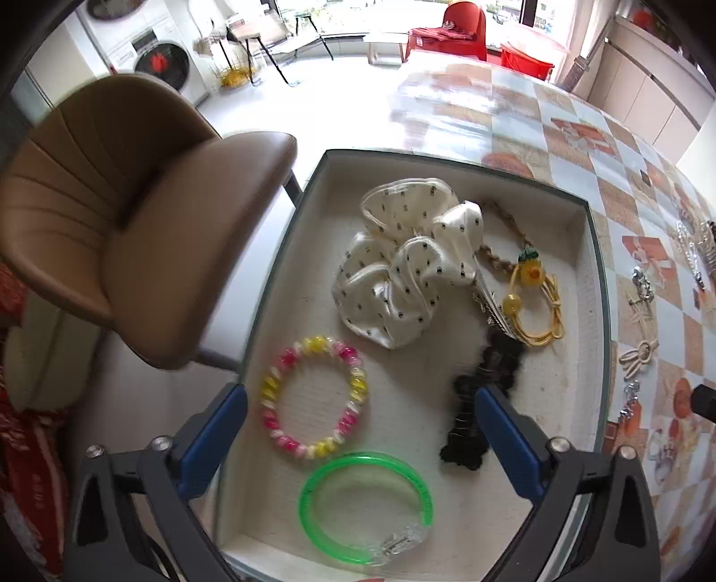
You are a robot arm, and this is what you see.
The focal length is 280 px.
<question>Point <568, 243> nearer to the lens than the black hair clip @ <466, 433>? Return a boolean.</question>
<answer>false</answer>
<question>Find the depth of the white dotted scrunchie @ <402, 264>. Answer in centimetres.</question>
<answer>Somewhere near 13.4 cm.</answer>
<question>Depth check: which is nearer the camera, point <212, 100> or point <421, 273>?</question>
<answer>It looks like point <421, 273> is nearer.</answer>
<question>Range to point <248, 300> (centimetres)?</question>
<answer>It's 82.6 cm away.</answer>
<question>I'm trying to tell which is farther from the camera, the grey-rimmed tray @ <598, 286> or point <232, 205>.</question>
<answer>Looks like point <232, 205>.</answer>
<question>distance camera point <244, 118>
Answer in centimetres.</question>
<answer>Around 120.6 cm.</answer>
